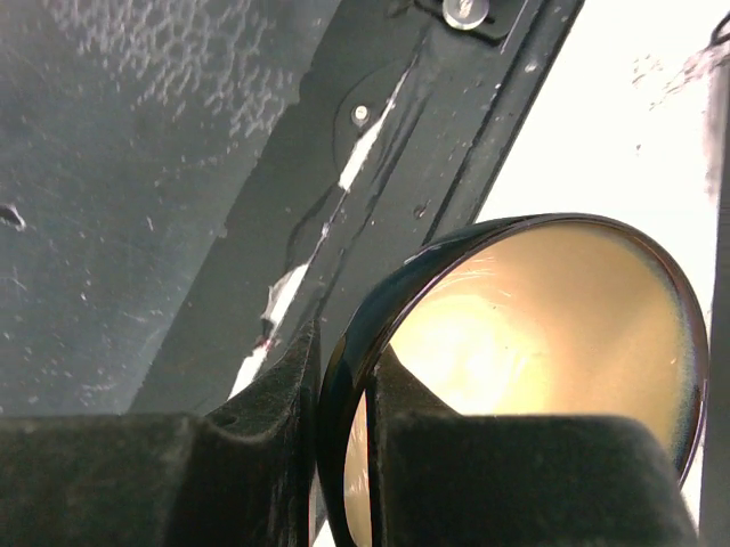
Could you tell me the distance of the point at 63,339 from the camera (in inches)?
11.33

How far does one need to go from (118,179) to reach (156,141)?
36mm

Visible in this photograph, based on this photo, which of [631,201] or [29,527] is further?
[631,201]

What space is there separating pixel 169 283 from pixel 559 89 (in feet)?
0.95

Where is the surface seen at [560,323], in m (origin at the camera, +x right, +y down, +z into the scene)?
(0.066, 0.016, 0.152)

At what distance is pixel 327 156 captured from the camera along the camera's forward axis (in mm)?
294

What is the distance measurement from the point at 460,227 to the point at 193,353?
0.19 meters

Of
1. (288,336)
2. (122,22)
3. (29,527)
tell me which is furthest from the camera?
(122,22)

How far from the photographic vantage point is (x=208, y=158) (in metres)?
0.30

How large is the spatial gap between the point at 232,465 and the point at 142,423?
0.01 metres

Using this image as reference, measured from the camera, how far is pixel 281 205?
0.29 metres

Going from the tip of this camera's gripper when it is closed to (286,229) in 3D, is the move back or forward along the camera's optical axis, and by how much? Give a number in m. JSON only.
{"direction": "forward", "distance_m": 0.141}

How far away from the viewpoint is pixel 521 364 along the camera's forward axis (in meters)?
0.16

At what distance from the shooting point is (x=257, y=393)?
89 mm

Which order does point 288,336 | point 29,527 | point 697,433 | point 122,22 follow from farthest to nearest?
1. point 122,22
2. point 288,336
3. point 697,433
4. point 29,527

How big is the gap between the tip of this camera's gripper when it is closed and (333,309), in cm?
13.9

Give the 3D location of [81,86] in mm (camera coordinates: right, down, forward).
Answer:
(-198, -132, 305)

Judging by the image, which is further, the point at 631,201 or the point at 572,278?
the point at 631,201

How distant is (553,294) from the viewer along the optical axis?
0.483 ft

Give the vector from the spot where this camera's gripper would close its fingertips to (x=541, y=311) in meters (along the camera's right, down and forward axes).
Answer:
(0.064, -0.008, 0.002)

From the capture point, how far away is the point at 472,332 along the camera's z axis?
152 millimetres

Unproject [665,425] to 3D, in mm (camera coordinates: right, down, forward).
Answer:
(97, 49, 144)

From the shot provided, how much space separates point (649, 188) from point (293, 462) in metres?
0.31

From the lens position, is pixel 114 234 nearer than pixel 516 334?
No

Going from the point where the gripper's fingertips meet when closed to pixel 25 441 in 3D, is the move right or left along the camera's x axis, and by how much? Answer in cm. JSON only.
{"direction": "left", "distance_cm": 2.0}

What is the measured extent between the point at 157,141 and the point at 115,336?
13.2 cm

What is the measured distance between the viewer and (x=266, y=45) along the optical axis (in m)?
0.30
